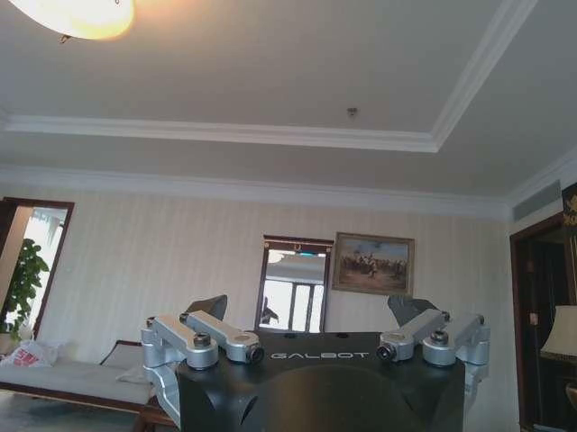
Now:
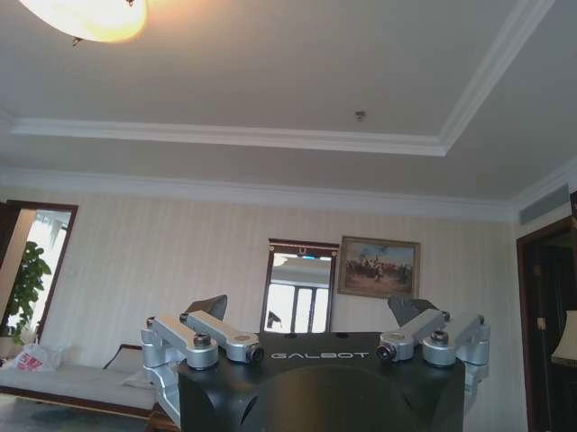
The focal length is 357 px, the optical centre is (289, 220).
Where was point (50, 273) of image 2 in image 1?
[47, 270]
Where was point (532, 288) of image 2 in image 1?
[525, 284]
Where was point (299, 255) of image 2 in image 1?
[296, 251]
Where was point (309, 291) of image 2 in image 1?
[307, 287]
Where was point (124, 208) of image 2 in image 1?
[120, 205]
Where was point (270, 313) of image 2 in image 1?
[267, 310]
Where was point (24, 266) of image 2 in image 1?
[22, 263]
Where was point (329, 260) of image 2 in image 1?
[324, 256]
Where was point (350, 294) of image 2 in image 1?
[344, 290]
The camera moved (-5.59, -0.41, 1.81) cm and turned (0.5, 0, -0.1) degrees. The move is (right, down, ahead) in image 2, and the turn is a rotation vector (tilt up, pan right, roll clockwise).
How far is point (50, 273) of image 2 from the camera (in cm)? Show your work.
Match in image 1: (47, 270)
Lens distortion: small
With the camera's turn undone = (47, 270) rotated by (-0.5, 0, 0.1) degrees = (47, 273)
Disparity in x = 47 - 50 = -3 px, too small to triangulate
Depth by eye ~ 405.3 cm
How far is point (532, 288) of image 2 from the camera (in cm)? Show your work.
Match in image 1: (525, 284)
Lens distortion: small
With the camera's turn undone = (525, 284) rotated by (-0.5, 0, 0.1) degrees = (525, 288)
Disparity in x = 525 - 532 = -7 px, too small to triangulate
Depth by eye ~ 331.1 cm
